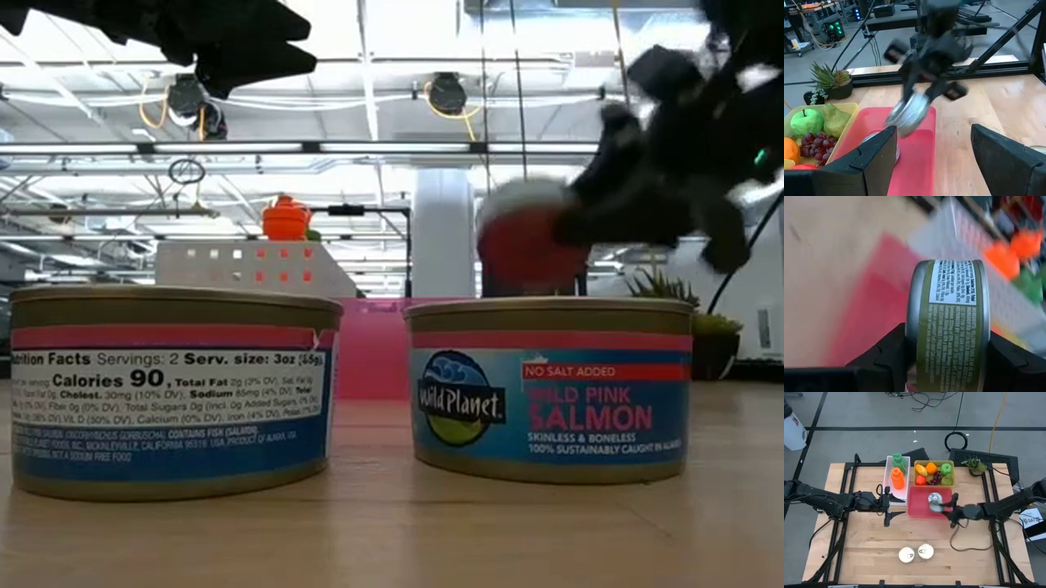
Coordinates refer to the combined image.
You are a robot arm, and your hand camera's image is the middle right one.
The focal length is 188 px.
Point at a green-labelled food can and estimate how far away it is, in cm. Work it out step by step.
Location: (948, 319)
Edge pixels: (905, 329), (989, 329)
Size in pixels = 989 - 905 = 84 px
True size ~ 3.6 cm
Distance from the camera = focal length * true size / size in pixels = 188 * 3.6 / 84 = 8.1 cm
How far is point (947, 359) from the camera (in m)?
0.078
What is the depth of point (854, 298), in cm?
24.5
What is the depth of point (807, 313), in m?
0.194
